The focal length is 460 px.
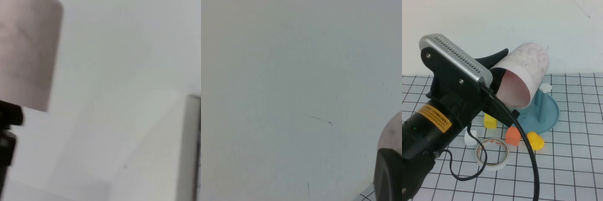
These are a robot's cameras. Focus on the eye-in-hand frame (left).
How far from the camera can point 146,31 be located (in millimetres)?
846

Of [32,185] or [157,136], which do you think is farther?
[32,185]

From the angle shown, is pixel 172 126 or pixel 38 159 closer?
pixel 172 126

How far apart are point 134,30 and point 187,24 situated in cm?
9.7

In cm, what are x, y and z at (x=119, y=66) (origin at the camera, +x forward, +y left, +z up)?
(95.6, -4.0, 7.0)

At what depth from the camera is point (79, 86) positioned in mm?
1048

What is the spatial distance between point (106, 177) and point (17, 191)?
31.8 centimetres

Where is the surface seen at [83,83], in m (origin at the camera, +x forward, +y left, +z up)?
(1.033, 0.038, 0.038)

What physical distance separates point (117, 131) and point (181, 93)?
0.838ft

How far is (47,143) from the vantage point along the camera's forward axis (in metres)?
1.327

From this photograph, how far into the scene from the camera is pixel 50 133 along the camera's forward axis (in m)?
1.273

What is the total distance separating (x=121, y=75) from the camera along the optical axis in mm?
982

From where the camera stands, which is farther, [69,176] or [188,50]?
[69,176]

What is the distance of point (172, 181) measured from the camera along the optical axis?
92.4 centimetres

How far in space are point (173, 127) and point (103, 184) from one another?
0.544 metres

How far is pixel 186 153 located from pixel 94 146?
1.365 ft

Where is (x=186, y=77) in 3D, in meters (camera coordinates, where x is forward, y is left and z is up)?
(0.947, -0.173, 0.047)

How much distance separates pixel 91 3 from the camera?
80.6 cm

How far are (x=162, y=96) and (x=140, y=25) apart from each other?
9.27 inches

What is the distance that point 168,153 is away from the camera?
3.271 feet

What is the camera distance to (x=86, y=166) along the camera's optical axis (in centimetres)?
140.6
